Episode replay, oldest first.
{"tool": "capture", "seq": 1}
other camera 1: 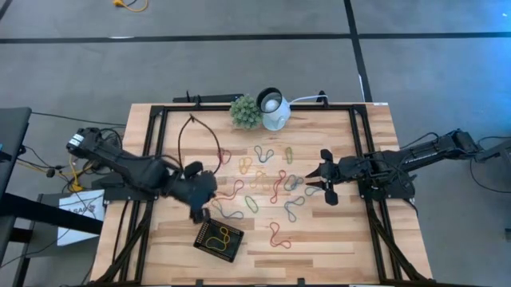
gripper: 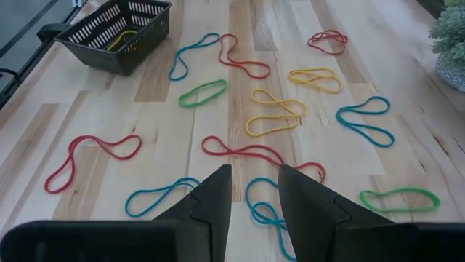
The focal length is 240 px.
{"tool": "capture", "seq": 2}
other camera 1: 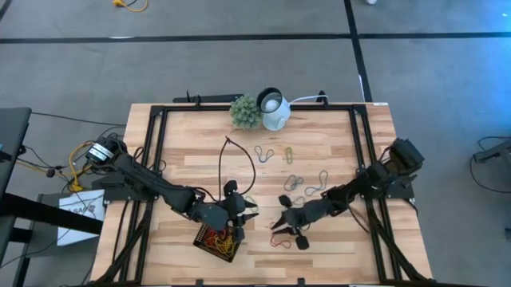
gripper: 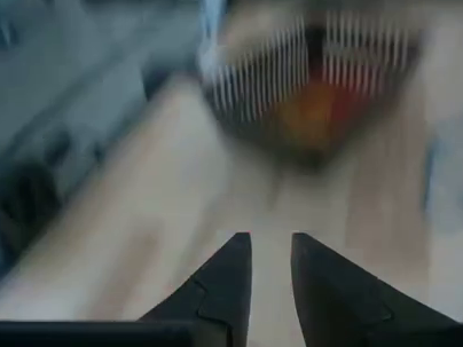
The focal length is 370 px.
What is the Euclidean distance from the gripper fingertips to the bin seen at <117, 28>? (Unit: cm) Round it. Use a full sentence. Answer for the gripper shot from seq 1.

Measured at the fingertips, my distance to the bin seen at <117, 28> is 43 centimetres.

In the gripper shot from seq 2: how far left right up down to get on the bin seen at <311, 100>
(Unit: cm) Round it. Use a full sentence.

The lateral and vertical move bringing the gripper in line with the bin seen at <311, 100> is 5 centimetres to the right and 1 centimetre up.

